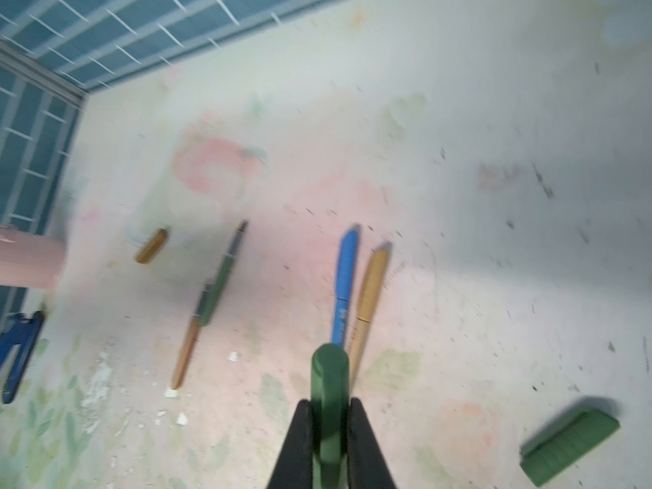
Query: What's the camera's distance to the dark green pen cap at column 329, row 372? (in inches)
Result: 3.3
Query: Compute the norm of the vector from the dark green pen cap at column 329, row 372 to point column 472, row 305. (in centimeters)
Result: 16.2
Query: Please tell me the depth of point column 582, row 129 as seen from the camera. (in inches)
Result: 7.9
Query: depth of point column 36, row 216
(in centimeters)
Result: 59.0
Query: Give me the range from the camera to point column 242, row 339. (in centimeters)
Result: 28.6
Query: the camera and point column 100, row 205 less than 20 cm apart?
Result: Nope
